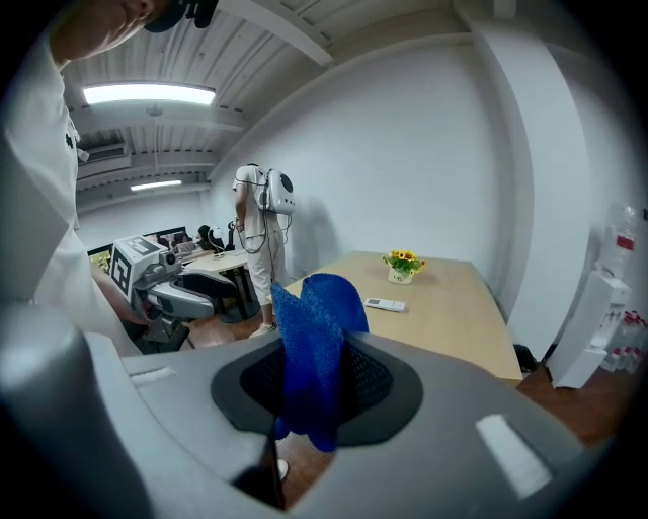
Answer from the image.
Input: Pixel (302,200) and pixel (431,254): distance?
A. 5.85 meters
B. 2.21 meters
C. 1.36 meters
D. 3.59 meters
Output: C
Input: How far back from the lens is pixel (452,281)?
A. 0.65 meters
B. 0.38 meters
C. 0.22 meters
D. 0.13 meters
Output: A
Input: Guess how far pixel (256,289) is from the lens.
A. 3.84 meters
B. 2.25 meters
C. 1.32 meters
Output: C
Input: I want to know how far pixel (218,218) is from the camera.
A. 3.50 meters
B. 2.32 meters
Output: A
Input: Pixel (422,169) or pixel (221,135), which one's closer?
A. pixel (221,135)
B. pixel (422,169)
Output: B
